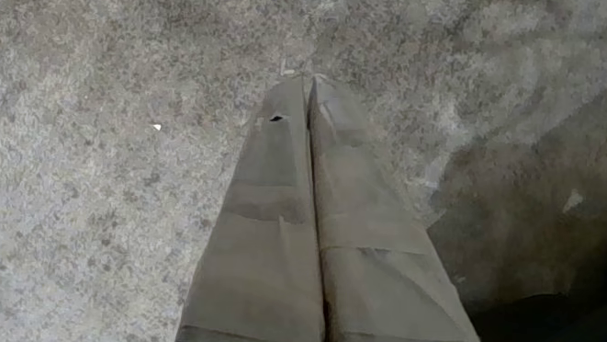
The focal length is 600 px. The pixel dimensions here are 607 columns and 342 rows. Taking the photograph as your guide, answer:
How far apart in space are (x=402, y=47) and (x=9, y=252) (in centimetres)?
38.6

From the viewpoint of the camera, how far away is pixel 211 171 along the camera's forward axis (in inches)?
19.84

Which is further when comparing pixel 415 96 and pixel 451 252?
pixel 451 252

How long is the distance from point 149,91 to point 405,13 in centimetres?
21.5

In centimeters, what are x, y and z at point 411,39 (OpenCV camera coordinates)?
(8.5, -10.6, 47.6)

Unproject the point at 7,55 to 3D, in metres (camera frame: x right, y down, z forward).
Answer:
(-0.242, -0.094, 0.456)

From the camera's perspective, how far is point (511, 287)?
560 millimetres

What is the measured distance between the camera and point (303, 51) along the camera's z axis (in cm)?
47.3

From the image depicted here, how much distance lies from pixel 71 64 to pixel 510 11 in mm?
354

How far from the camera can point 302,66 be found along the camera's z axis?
477mm

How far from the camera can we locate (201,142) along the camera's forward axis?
49.3cm

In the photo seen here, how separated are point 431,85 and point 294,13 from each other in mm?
127

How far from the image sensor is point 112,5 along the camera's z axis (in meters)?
0.45

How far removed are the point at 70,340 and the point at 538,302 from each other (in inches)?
16.56

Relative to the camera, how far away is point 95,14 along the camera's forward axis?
45.0 centimetres

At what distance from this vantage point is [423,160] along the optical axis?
0.51m

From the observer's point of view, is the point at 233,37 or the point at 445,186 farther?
the point at 445,186

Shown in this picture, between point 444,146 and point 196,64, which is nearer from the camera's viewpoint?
point 196,64

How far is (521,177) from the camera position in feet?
1.72

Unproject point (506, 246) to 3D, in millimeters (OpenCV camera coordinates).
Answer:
(176, 65, 546)

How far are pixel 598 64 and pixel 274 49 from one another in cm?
26.2
